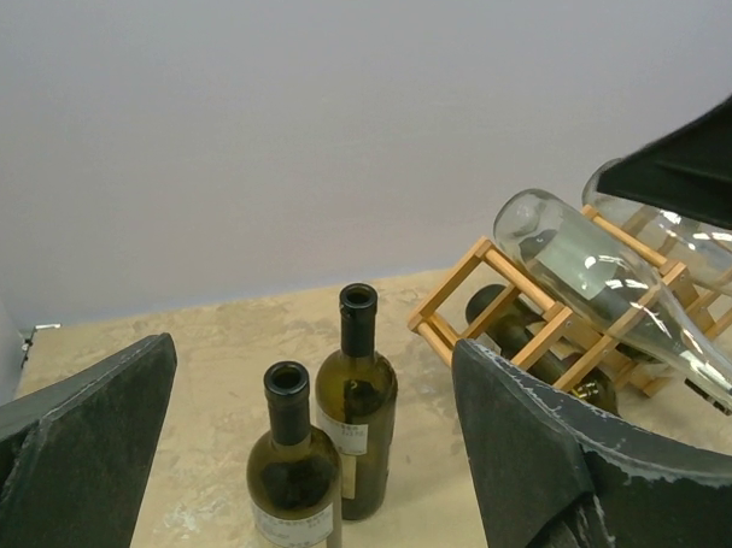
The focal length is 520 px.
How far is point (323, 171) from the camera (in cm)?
75.0
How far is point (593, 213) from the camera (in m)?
0.587
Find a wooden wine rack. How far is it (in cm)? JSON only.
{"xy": [567, 328], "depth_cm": 46.6}
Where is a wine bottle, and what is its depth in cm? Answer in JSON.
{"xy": [294, 482], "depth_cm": 37.3}
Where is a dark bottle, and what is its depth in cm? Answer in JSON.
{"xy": [507, 331], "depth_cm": 62.0}
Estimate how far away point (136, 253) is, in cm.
76.1
